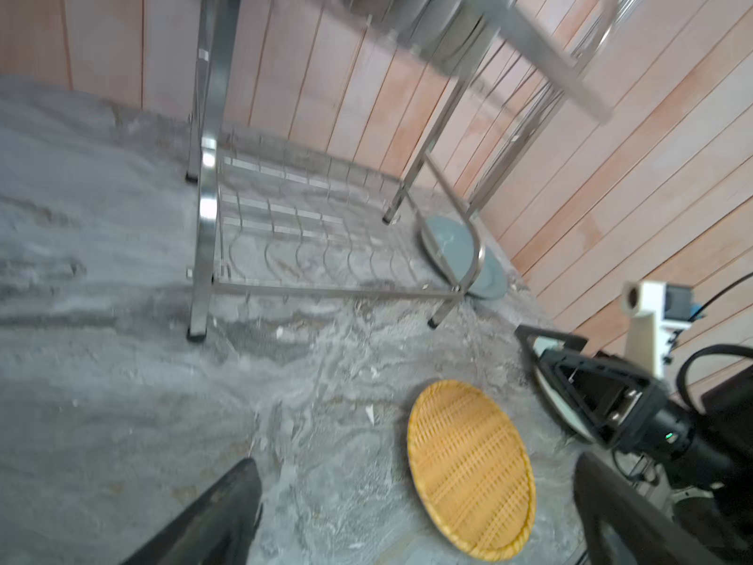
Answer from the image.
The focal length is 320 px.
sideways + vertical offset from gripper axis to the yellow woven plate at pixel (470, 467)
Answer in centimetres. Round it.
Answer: The gripper should go 7 cm to the right and 25 cm down.
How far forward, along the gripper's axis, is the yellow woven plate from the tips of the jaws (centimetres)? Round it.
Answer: About 18 cm.
